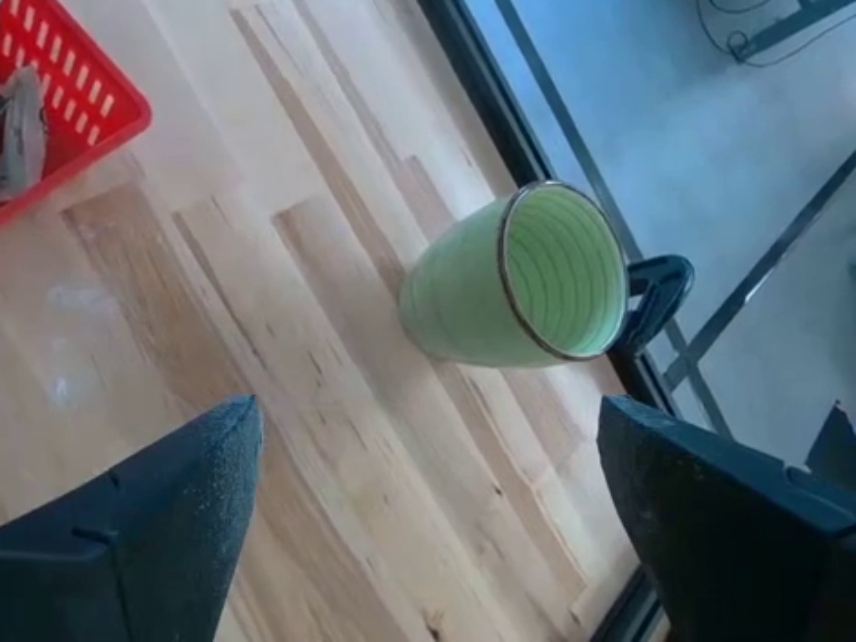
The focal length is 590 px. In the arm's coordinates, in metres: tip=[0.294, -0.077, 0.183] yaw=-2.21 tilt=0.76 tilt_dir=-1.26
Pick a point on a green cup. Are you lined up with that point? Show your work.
Green cup: at (504, 321)
Going straight down, the gripper lands at: (198, 443)
Error right in the image ≈ 0.109 m
Error up in the image ≈ 0.053 m
Image right, in the arm's axes = (cos(yaw), sin(yaw)) = (cos(-2.21), sin(-2.21)) = (-0.597, -0.803)
Image up, in the arm's axes = (-sin(yaw), cos(yaw)) = (0.803, -0.597)
Move = error right × image right + error up × image up = 0.109 × (-0.597, -0.803) + 0.053 × (0.803, -0.597) = (-0.023, -0.119) m
New position = tip + move = (0.294, -0.077) + (-0.023, -0.119) = (0.271, -0.196) m
Length of the move = √((-0.023)² + (-0.119)²) = 0.121 m
Lined up (within 0.02 m)? 0.121 ≥ 0.02, so no
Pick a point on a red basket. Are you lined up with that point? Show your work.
Red basket: at (95, 106)
Going straight down, the gripper lands at: (198, 443)
Error right in the image ≈ -0.062 m
Error up in the image ≈ 0.137 m
Image right, in the arm's axes = (cos(yaw), sin(yaw)) = (cos(-2.21), sin(-2.21)) = (-0.597, -0.803)
Image up, in the arm's axes = (-sin(yaw), cos(yaw)) = (0.803, -0.597)
Move = error right × image right + error up × image up = -0.062 × (-0.597, -0.803) + 0.137 × (0.803, -0.597) = (0.147, -0.032) m
New position = tip + move = (0.294, -0.077) + (0.147, -0.032) = (0.441, -0.109) m
Length of the move = √(0.147² + (-0.032)²) = 0.150 m
Lined up (within 0.02 m)? 0.150 ≥ 0.02, so no
